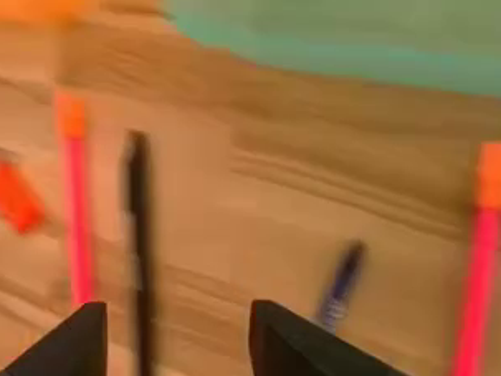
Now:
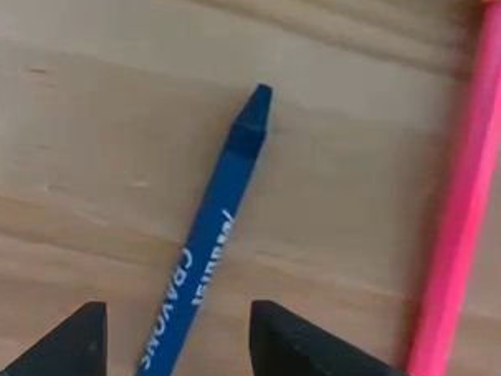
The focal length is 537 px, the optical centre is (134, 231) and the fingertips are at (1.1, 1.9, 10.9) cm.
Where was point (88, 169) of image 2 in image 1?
[273, 274]
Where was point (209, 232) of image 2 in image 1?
[326, 310]
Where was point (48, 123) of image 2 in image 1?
[257, 251]
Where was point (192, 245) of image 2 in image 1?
[321, 318]
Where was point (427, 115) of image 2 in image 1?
[447, 259]
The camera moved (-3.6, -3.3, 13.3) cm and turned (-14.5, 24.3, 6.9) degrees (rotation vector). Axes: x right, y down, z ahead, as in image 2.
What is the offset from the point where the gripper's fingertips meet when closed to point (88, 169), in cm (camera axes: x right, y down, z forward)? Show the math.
Same point in image 1: (273, 274)
Lens distortion: small
Corrected for the turn = (273, 274) rotated by (14.5, -24.3, -6.9) degrees = (37, 133)
Shift in x = 37 − 88 = -51 px
Pixels from centre = 37 − 134 = -97 px
Depth = (focal length × move right − pixels from centre × move ahead) / shift = (537 × (-3.6) − (-97) × 13.3) / (-51) = (-1933.2 − (-1290.1)) / (-51) = -643.1 / (-51) = 12.6 cm
Right of the camera = (x − centre x) × depth / focal length = (88 − 134) × 12.6 / 537 = -1.1 cm
Down from the camera = (y − centre y) × depth / focal length = (169 − 231) × 12.6 / 537 = -1.5 cm
From the fingertips = (right, down, depth) − fingertips = (-1.1, -1.5, 12.6) − (1.1, 1.9, 10.9) = (-2.2, -3.4, 1.7) cm
If I closed now, would that point be between the fingertips? no
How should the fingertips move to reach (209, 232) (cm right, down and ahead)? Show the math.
Same point in image 1: (326, 310)
Lens distortion: small
Corrected for the turn = (326, 310) rotated by (14.5, -24.3, -6.9) degrees = (89, 162)
Shift in x = 89 − 209 = -120 px
Pixels from centre = 89 − 134 = -45 px
Depth = (focal length × move right − pixels from centre × move ahead) / shift = (537 × (-3.6) − (-45) × 13.3) / (-120) = (-1933.2 − (-598.5)) / (-120) = -1334.7 / (-120) = 11.1 cm
Right of the camera = (x − centre x) × depth / focal length = (209 − 134) × 11.1 / 537 = 1.6 cm
Down from the camera = (y − centre y) × depth / focal length = (232 − 231) × 11.1 / 537 = 0.0 cm
From the fingertips = (right, down, depth) − fingertips = (1.6, 0.0, 11.1) − (1.1, 1.9, 10.9) = (0.5, -1.9, 0.2) cm
If I closed now, would that point be between the fingertips? maybe
